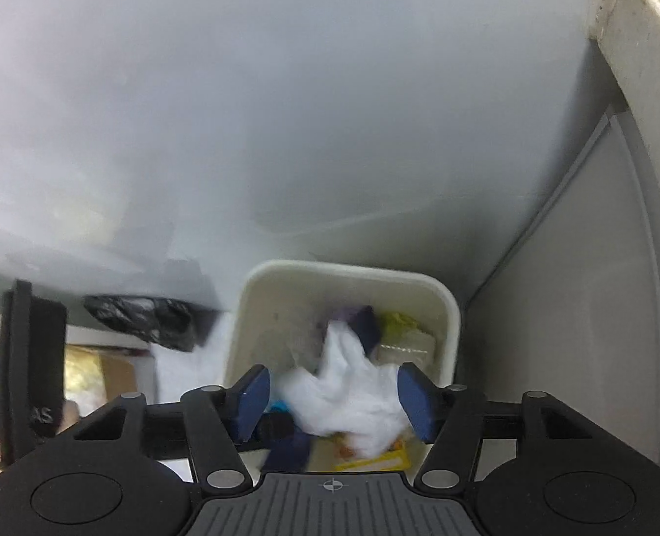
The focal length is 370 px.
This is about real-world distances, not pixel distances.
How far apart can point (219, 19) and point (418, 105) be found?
0.136 meters

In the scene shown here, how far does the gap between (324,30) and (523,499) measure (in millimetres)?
209

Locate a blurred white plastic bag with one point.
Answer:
(352, 396)

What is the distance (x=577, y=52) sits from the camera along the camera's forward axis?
147mm

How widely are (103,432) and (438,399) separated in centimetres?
8.6

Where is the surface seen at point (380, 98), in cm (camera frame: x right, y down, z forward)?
(3.2, -11.0, 21.8)

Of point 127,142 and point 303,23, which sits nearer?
point 303,23

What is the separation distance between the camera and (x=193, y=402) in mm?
83

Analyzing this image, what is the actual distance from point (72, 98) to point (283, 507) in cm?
28.9

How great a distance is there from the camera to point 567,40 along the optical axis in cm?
14.2

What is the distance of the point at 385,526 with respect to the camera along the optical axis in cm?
4.4

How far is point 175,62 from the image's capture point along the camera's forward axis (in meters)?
0.187

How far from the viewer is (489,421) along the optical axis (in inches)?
3.04

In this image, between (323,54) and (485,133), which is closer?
(323,54)

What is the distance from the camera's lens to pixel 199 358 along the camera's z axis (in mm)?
772

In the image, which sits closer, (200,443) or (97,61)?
(200,443)

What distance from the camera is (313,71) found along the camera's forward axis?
199 mm

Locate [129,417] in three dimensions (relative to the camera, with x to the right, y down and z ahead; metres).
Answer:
(-0.046, 0.034, 0.070)
